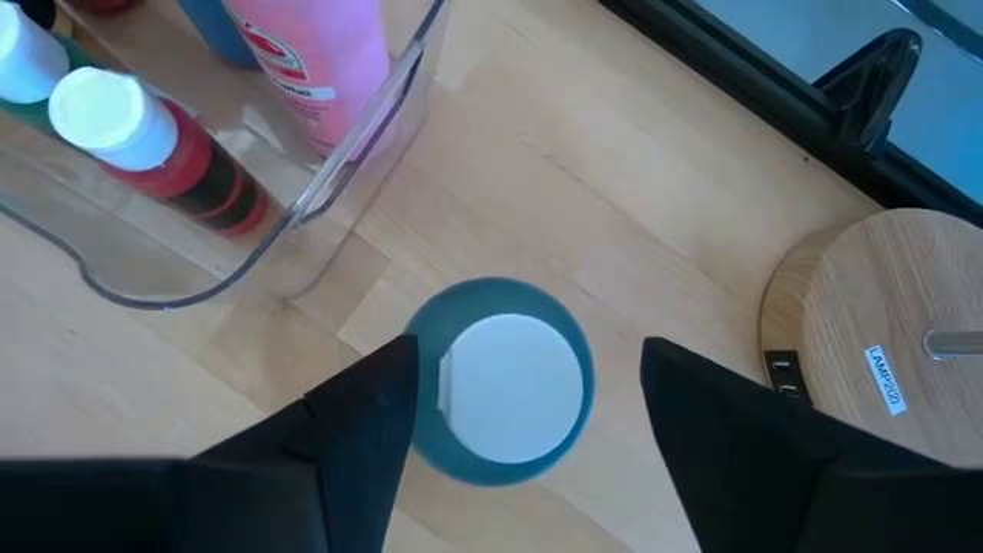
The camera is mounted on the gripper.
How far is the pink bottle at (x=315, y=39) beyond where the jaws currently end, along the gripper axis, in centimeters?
7.5 centimeters.
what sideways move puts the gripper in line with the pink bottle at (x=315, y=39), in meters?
Left: 0.065 meters.
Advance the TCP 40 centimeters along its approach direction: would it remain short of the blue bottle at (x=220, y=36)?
No.
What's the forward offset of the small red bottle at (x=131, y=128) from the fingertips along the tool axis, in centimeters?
6.2 centimeters.
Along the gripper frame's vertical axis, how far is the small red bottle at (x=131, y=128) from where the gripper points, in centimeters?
Up: 4.4 centimeters.
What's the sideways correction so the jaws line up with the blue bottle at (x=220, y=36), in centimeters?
Left: 13.8 centimeters.
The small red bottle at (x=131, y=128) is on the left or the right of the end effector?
Left.
